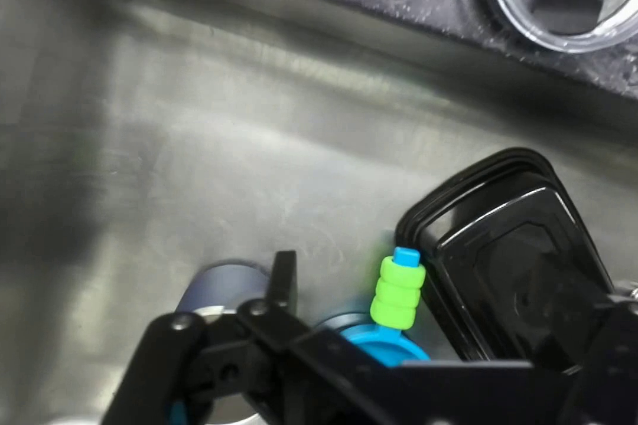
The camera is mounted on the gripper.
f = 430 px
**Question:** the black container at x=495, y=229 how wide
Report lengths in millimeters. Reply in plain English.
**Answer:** The estimated width of the black container at x=495, y=229 is 137 mm.

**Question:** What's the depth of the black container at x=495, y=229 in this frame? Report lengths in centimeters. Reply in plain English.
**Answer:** The distance between the lens and the black container at x=495, y=229 is 33.0 cm.

